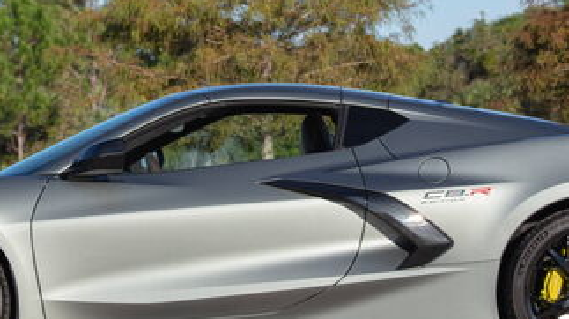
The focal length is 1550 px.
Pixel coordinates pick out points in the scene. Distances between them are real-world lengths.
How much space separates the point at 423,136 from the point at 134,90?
87.0 feet

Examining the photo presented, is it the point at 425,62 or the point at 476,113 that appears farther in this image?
the point at 425,62

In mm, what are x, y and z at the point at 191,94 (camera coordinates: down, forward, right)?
(-314, 7455, -450)

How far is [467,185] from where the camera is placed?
23.6 ft

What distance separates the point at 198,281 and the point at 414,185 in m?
1.09

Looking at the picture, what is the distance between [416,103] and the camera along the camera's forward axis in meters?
7.47

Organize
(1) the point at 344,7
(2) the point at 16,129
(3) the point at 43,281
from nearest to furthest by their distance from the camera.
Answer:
(3) the point at 43,281
(1) the point at 344,7
(2) the point at 16,129

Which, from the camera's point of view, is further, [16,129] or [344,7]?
[16,129]

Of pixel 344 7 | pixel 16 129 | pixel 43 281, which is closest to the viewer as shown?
pixel 43 281

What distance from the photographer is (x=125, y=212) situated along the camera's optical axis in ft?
23.0

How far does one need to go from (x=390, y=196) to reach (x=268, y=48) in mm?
25722

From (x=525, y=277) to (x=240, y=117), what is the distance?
151 cm

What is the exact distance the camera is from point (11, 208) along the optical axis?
7.03 m

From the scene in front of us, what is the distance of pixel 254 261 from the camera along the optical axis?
703 cm

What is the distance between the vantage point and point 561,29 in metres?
32.0

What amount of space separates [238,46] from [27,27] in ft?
119

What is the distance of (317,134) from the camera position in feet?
24.0

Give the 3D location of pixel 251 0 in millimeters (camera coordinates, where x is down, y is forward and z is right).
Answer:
(-3360, 32741, -709)

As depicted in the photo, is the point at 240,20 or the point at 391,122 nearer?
the point at 391,122

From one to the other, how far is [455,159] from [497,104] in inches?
1409

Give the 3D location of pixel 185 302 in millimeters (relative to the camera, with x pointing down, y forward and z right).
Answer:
(643, 6987, -445)

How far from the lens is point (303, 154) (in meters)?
7.28

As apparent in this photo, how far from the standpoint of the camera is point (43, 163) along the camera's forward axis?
7216 millimetres
